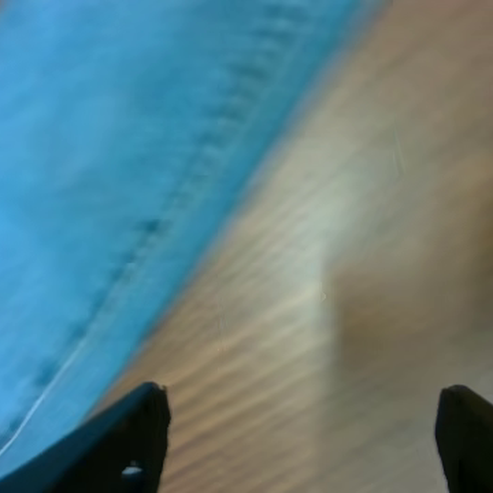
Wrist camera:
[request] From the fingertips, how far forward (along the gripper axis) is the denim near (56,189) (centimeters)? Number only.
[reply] 13.0
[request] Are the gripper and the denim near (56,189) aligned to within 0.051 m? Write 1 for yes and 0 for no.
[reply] 0
